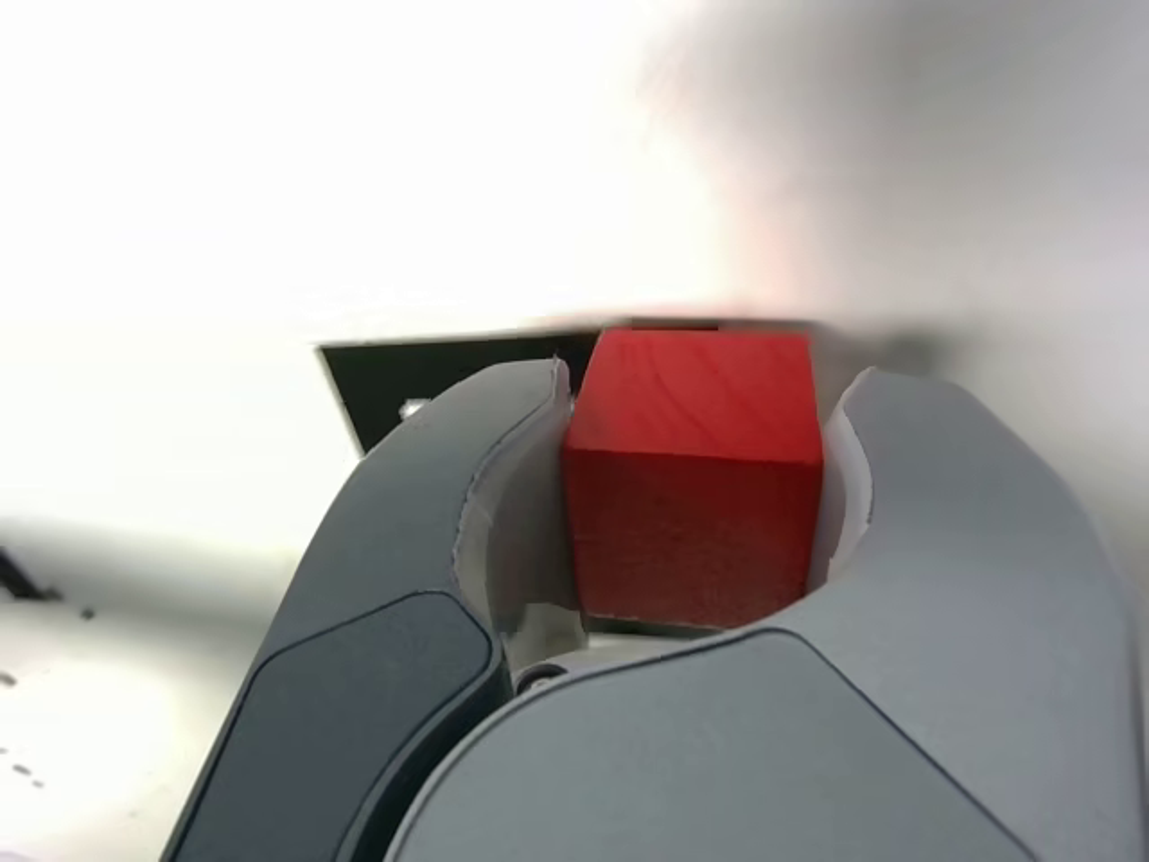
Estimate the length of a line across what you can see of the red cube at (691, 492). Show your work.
Physical size ≈ 5.4 cm
Opposite edges: (688, 625), (695, 329)
Size in pixels = √((695 - 688)² + (625 - 329)²) = 296 px
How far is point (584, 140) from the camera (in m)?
0.13
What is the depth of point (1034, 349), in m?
0.14
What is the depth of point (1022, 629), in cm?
6.0
